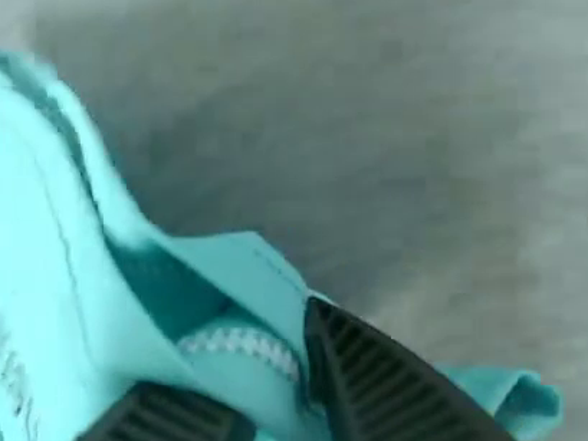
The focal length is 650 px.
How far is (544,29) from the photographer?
0.765ft

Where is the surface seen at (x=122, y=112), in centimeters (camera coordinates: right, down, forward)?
(-6.8, -4.3, 26.1)

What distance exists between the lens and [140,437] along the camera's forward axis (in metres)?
0.10

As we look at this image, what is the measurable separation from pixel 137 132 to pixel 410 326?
131mm

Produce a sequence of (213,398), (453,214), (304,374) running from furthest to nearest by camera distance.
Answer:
(453,214), (304,374), (213,398)

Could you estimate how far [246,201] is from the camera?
0.25 meters

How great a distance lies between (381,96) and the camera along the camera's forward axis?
244 mm

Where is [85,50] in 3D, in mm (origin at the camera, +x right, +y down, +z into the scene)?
(-83, -68, 263)

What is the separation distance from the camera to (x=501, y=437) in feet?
0.29

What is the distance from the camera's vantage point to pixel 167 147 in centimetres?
25.9

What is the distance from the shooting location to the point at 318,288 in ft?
0.82

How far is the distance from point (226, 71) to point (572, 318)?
0.16 metres

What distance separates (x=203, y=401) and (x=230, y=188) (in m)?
0.16

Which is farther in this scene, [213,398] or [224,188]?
[224,188]

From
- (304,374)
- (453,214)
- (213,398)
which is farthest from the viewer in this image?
(453,214)

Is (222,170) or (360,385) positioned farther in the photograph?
(222,170)

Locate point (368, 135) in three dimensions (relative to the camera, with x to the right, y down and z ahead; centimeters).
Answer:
(2.9, -3.2, 24.5)

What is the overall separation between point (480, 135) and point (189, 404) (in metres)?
0.17

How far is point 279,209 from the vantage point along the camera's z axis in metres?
0.25

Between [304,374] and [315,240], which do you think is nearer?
[304,374]

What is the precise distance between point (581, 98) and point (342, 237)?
102mm

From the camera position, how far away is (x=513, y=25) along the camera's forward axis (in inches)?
9.24

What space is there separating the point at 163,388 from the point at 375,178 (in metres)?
0.15
